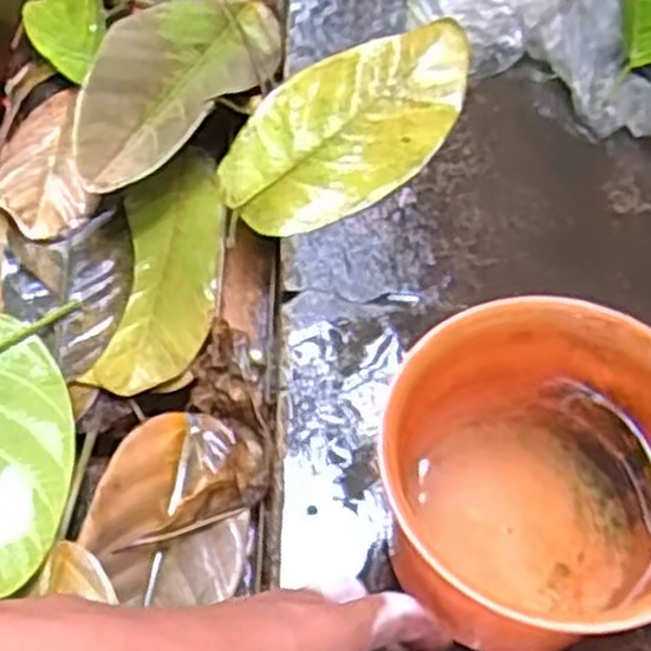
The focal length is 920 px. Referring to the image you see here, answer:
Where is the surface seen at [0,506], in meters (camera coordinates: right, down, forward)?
(-0.177, 0.098, 0.488)

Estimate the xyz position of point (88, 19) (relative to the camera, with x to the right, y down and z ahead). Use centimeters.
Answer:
(-18.0, -23.1, 70.0)

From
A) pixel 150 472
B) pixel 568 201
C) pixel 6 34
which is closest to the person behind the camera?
pixel 150 472

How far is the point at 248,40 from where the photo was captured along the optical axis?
0.695m

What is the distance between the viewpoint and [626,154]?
59.9 centimetres

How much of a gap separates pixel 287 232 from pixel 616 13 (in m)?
0.259

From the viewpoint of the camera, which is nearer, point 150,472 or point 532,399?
point 532,399

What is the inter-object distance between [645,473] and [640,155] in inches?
9.73

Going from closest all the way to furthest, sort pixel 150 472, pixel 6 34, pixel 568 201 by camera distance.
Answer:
1. pixel 150 472
2. pixel 568 201
3. pixel 6 34

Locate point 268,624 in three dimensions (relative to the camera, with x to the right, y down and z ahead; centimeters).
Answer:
(-2.0, 10.3, 31.2)

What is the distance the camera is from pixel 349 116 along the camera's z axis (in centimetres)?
61.0

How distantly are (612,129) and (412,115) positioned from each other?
4.98 inches

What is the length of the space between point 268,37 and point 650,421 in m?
0.432

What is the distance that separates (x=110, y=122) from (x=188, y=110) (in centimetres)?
5.2

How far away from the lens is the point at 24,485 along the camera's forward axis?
0.497 m

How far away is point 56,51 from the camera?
67.6 centimetres

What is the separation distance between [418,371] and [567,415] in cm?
10.0

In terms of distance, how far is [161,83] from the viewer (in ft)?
2.100

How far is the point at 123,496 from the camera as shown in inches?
19.58

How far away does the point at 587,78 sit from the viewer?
1.999 feet

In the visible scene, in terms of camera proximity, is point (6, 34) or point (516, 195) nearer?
point (516, 195)

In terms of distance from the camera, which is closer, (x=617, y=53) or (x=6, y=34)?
(x=617, y=53)

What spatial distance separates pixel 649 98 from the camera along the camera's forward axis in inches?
23.14
